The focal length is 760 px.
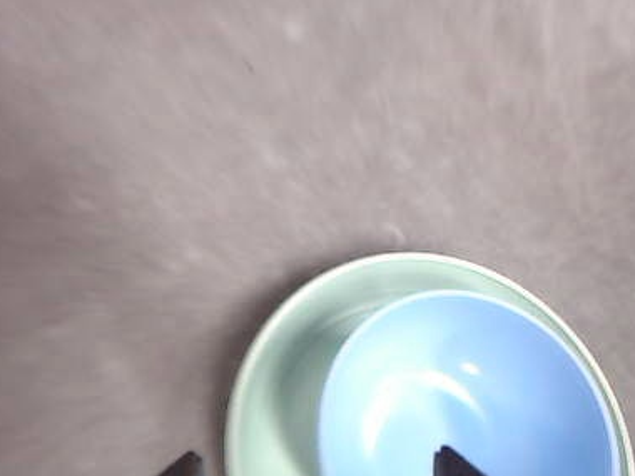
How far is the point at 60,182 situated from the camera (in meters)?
0.38

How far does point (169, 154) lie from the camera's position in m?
0.40

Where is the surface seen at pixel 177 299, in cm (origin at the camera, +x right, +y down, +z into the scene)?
(-6.8, 3.0, 36.7)

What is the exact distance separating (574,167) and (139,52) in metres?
0.26

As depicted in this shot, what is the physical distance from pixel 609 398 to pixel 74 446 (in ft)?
0.85

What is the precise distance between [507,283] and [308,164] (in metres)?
0.12

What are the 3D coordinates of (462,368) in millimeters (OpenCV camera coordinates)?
(74, 66, 382)

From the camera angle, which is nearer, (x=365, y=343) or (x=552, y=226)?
(x=365, y=343)

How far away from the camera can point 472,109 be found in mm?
463

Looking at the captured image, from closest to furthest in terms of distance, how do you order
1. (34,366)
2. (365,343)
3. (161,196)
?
1. (34,366)
2. (365,343)
3. (161,196)

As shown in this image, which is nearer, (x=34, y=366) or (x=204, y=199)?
(x=34, y=366)

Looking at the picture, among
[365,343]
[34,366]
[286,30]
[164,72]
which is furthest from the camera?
[286,30]

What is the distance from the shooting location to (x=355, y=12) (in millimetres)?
470

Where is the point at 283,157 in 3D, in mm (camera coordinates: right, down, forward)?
(-19, -43, 415)

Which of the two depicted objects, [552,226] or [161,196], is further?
[552,226]

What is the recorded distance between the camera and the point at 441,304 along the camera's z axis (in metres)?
0.35

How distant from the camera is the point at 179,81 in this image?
1.372ft

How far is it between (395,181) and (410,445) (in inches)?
5.81

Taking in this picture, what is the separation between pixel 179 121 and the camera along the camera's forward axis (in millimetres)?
407

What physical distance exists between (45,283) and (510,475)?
237mm

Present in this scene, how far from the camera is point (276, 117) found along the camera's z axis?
1.391ft

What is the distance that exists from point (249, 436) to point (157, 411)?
0.04 meters

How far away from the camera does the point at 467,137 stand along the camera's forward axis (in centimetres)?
45.4
